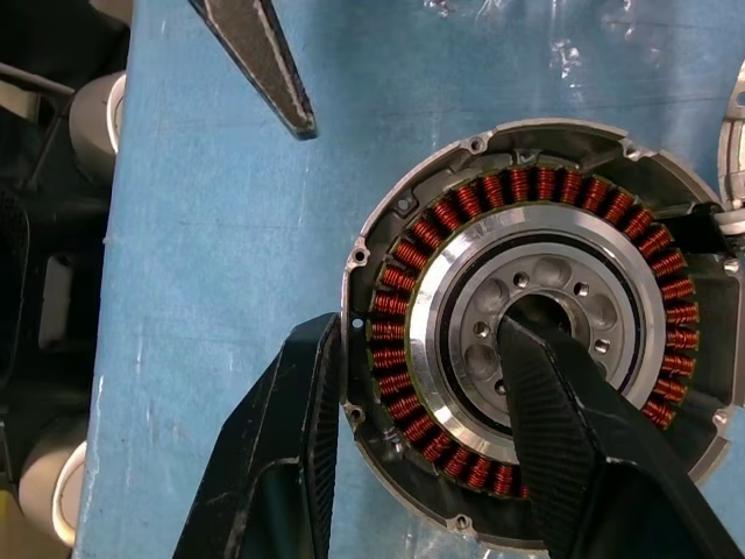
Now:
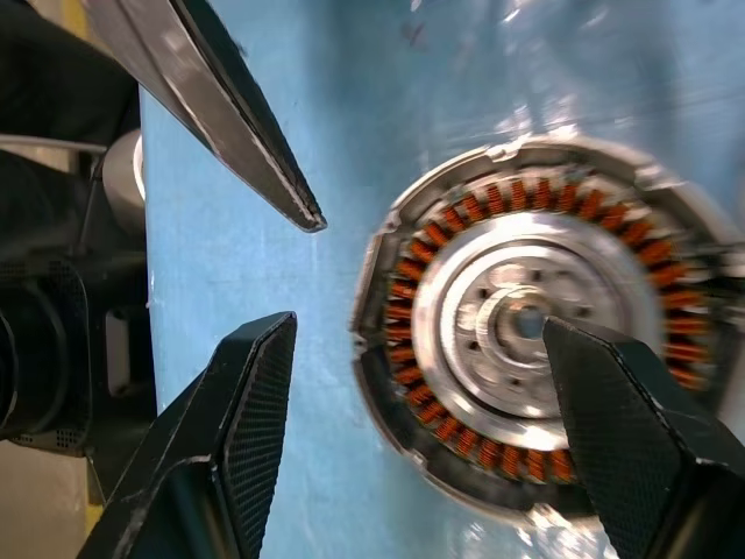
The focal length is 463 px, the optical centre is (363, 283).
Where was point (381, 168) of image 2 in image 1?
[388, 124]
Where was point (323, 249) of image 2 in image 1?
[312, 201]
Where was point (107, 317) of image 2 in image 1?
[50, 261]
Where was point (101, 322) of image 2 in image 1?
[42, 265]
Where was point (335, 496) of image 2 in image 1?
hidden
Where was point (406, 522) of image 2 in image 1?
[363, 503]
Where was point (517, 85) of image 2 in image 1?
[540, 60]
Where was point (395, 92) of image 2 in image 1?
[414, 50]
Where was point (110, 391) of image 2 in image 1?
[39, 344]
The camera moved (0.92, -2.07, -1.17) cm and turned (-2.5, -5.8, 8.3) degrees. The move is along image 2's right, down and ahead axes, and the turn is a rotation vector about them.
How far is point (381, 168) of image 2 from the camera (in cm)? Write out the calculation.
Match in image 1: (388, 124)
Lens distortion: small
With the camera's turn undone = (388, 124) rotated by (2.5, 5.8, -8.3) degrees = (411, 94)
Shift in y = 94 − 168 = -74 px
Pixels from centre = 94 − 283 = -189 px
Depth = (focal length × move down − pixels from centre × move ahead) ÷ shift = (463 × (-2.07) − (-189) × (-1.17)) ÷ (-74) = (-958.41 − 221.13) ÷ (-74) = -1179.54 ÷ (-74) = 15.9 cm
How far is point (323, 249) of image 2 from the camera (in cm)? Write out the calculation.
Match in image 1: (312, 201)
Lens distortion: small
With the camera's turn undone = (312, 201) rotated by (2.5, 5.8, -8.3) degrees = (346, 186)
Shift in y = 186 − 249 = -63 px
Pixels from centre = 186 − 283 = -97 px
Depth = (focal length × move down − pixels from centre × move ahead) ÷ shift = (463 × (-2.07) − (-97) × (-1.17)) ÷ (-63) = (-958.41 − 113.49) ÷ (-63) = -1071.9 ÷ (-63) = 17.0 cm
